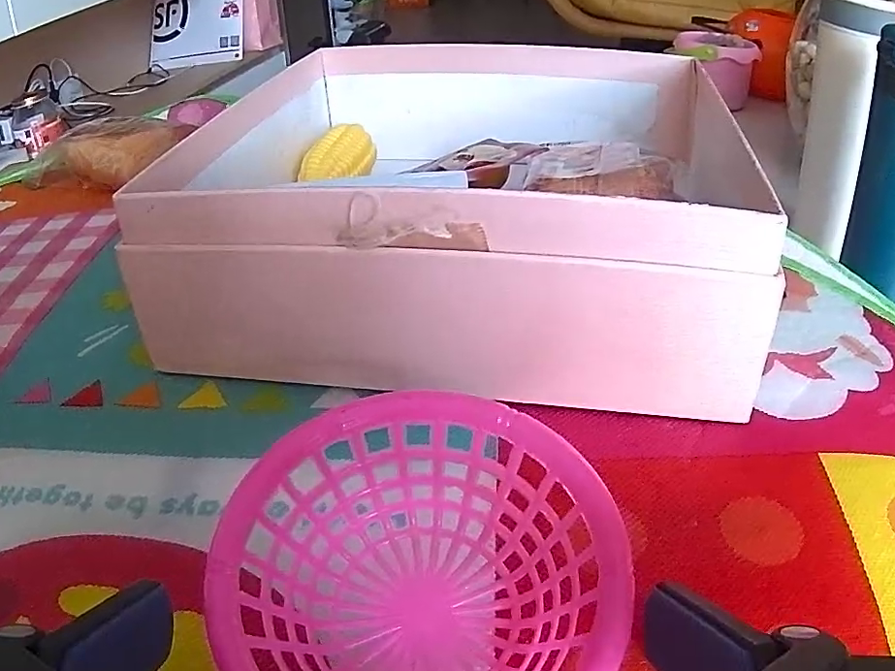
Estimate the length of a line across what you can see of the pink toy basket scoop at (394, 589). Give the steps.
Real span ≈ 7.2 cm
Opposite edges: (205, 589), (632, 589)
Span in pixels = 632 - 205 = 427 px
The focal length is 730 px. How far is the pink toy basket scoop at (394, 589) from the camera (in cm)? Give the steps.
Depth = focal length * real span / span in pixels = 730 * 7.2 / 427 = 12.3 cm
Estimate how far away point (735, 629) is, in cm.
9.3
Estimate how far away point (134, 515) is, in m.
0.20
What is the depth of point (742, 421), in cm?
20.0
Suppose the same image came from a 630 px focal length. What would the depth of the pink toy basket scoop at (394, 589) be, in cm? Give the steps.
Depth = focal length * real span / span in pixels = 630 * 7.2 / 427 = 10.6 cm
